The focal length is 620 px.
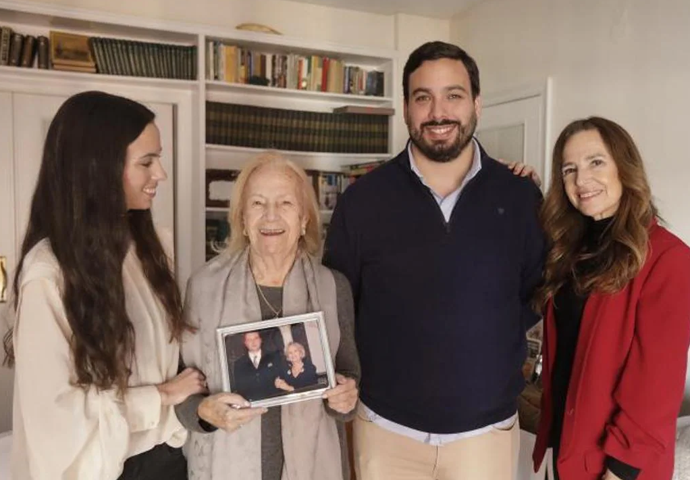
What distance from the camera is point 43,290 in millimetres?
1208

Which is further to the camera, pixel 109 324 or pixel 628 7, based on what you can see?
pixel 628 7

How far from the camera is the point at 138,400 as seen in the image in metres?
1.32

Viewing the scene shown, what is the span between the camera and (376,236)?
1.83m

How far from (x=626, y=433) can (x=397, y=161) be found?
0.99 m

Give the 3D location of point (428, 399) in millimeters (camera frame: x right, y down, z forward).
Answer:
(237, 453, 1732)

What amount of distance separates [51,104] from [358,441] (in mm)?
2953

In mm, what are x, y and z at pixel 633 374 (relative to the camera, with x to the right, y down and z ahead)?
(700, 325, 1477)

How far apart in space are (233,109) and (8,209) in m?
1.46

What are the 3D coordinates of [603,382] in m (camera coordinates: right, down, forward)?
(0.65, 0.36, 1.52)

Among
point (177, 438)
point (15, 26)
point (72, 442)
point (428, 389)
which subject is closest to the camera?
point (72, 442)

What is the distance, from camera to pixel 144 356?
4.49 ft

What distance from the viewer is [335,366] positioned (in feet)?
5.28

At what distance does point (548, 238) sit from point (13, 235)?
10.4ft

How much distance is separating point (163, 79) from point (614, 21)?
2572 mm

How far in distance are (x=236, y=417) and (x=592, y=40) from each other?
2928 millimetres

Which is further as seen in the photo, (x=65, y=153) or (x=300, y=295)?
(x=300, y=295)

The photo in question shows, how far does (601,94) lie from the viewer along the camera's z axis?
3279 millimetres

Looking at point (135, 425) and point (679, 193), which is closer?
point (135, 425)

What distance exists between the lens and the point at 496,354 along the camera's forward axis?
5.76ft

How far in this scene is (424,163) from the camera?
6.18 ft

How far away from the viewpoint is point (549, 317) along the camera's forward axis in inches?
69.1

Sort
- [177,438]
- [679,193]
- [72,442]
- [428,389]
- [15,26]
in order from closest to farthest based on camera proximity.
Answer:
[72,442]
[177,438]
[428,389]
[679,193]
[15,26]
